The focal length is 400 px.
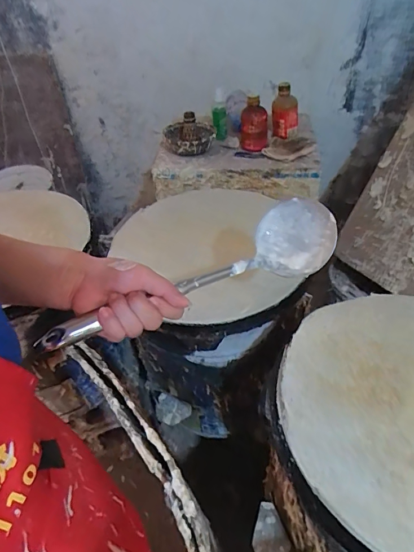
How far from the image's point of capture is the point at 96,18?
138.4 centimetres

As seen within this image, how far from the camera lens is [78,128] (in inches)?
65.32

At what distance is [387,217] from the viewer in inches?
48.26

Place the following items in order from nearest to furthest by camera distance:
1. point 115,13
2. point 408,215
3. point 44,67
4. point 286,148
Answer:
point 286,148, point 408,215, point 115,13, point 44,67

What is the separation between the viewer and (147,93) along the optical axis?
1.527 meters

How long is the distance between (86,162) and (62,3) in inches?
22.94

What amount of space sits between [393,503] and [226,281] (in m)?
0.385

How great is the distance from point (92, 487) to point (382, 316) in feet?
1.617

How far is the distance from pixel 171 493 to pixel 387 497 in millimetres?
270

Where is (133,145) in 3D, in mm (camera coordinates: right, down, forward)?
(-307, -549, 1664)

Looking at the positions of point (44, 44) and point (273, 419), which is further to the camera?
point (44, 44)

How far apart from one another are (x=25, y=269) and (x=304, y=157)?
0.781 meters

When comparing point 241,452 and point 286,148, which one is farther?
point 241,452

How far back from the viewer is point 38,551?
14.49 inches

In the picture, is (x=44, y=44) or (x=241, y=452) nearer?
(x=241, y=452)

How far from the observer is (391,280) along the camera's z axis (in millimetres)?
1195

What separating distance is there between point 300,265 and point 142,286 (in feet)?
0.635

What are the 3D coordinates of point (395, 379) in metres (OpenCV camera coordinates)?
(0.254, 0.139, 0.532)

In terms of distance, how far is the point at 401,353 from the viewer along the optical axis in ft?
1.872

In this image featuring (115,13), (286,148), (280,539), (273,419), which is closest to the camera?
(273,419)

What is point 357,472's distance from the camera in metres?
0.451

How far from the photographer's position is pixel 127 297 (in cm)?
38.0

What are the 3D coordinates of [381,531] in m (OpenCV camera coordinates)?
(0.180, 0.264, 0.408)
